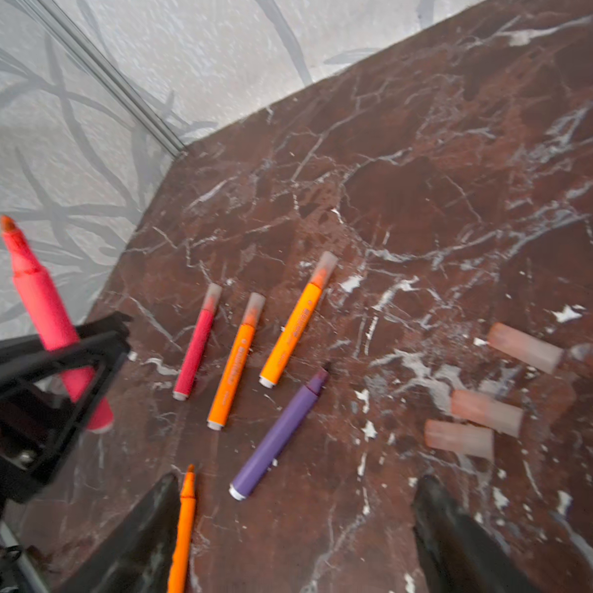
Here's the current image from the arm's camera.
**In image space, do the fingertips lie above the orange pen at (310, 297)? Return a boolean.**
False.

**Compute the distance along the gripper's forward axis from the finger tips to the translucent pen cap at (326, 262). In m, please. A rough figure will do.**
Estimated 0.24 metres.

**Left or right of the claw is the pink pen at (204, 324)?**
Left.

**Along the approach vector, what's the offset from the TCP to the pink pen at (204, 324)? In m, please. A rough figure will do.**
It's 0.28 metres.

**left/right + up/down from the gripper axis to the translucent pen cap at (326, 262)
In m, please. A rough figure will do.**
It's 0.04 metres to the right and 0.03 metres down in the gripper's frame.

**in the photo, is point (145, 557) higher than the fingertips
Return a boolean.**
False.

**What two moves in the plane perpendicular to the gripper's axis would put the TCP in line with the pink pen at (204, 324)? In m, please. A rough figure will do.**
The sideways and vertical offset from the gripper's axis to the pink pen at (204, 324) is 0.10 metres to the left and 0.11 metres down.

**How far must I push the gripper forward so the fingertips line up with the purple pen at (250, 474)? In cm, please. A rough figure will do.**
11 centimetres.

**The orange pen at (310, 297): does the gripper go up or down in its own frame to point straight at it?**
In the tool frame, pointing straight at the orange pen at (310, 297) requires the gripper to move down.

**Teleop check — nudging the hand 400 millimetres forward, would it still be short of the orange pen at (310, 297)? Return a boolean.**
false

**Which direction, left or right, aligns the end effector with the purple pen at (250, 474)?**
left

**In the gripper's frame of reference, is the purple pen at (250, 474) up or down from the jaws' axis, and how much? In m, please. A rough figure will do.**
In the gripper's own frame, the vertical correction needed to align with the purple pen at (250, 474) is 0.14 metres down.

